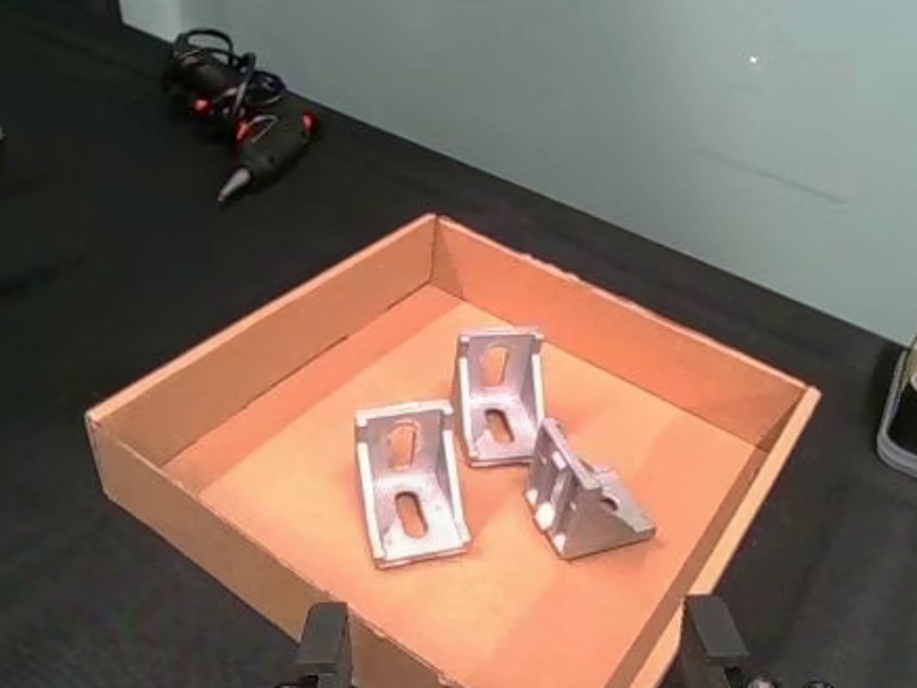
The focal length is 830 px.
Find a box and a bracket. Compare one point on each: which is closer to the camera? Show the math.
Box: pixel (522, 657), depth ≈ 26.8 cm
Bracket: pixel (392, 469), depth ≈ 31.1 cm
Depths: 26.8 < 31.1
Closer: box
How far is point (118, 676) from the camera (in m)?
0.250
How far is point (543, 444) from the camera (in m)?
0.303
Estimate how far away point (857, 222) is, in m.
0.684
